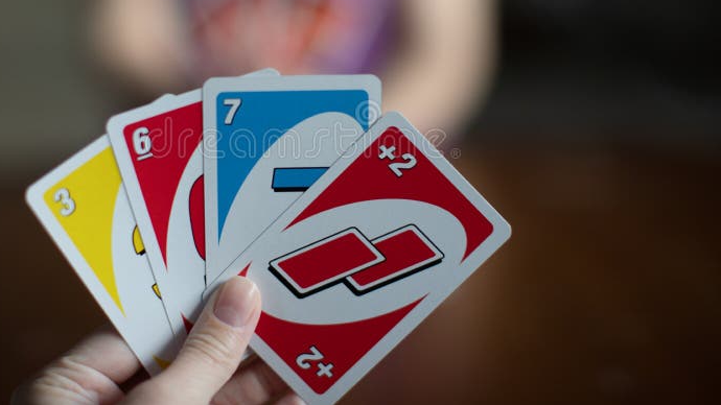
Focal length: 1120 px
Report the depth value at the yellow uno card at (106, 246). Round it. Tell me briefly.
Answer:
The yellow uno card at (106, 246) is at a depth of 37 cm.
gripper aperture needed for the blue uno card at (272, 149)? Round it. Tell me briefly.
Answer:
For the blue uno card at (272, 149), the width is 5 cm.
How long is the blue uno card at (272, 149), measured along its longest visible side? Round it. Tell me briefly.
Answer:
In real life, the blue uno card at (272, 149) is about 9 cm long.
How far does the uno card at (167, 194) extend at its longest? Round it. Tell me briefly.
Answer:
The longest measurement of the uno card at (167, 194) is around 8 cm.
depth of the blue uno card at (272, 149)
Round it. Tell me briefly.
Answer:
The blue uno card at (272, 149) sits 37 cm from the camera.
Please tell me the depth of the uno card at (167, 194) as seen from the camera. Round it. Tell me briefly.
Answer:
The estimated depth of the uno card at (167, 194) from the camera is 37 cm.
